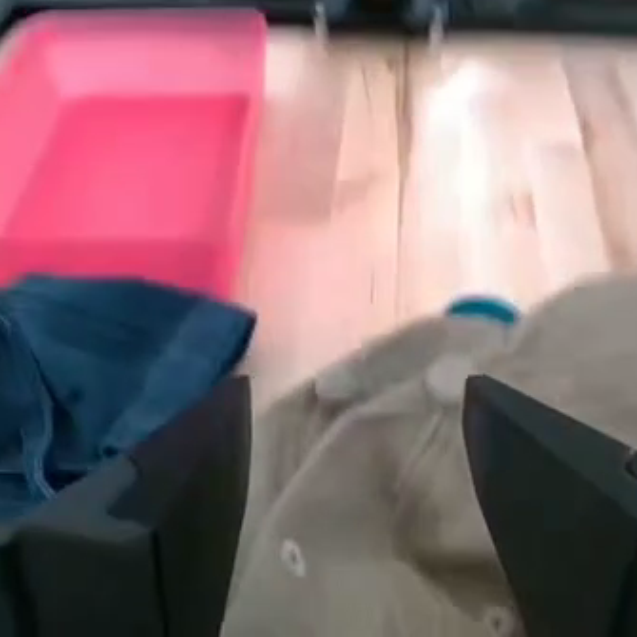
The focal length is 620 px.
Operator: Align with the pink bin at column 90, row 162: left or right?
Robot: Hmm, left.
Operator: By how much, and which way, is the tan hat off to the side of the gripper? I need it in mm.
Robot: Looks like 77 mm to the right.
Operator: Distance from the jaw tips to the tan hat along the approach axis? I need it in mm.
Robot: 64 mm from the fingertips.
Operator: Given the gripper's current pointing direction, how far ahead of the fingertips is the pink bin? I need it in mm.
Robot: It's 378 mm.
